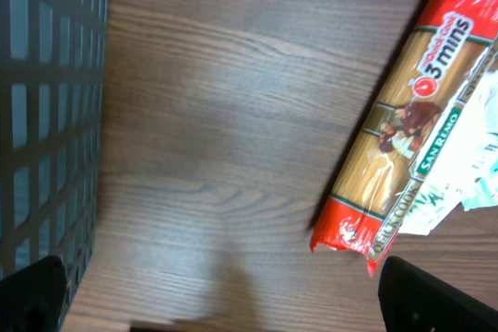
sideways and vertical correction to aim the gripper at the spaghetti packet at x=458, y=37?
8.5 inches to the right; 2.3 inches up
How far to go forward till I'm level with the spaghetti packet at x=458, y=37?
8.6 inches
